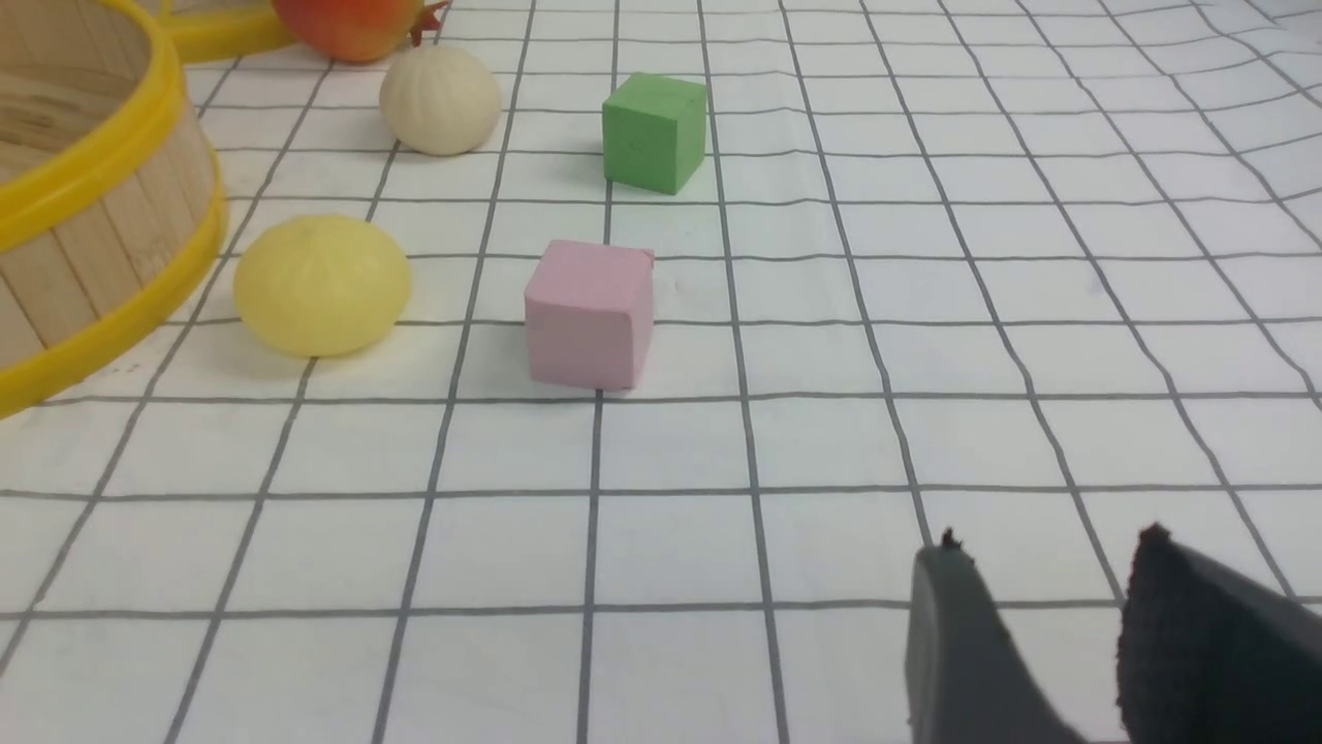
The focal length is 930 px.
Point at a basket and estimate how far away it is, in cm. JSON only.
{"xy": [112, 192], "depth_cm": 29.5}
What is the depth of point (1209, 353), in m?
0.324
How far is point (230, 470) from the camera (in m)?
0.280
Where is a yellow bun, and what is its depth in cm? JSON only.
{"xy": [323, 282], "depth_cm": 29.4}
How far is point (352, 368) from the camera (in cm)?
31.3
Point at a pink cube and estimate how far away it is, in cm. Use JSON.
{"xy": [590, 285], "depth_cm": 29.2}
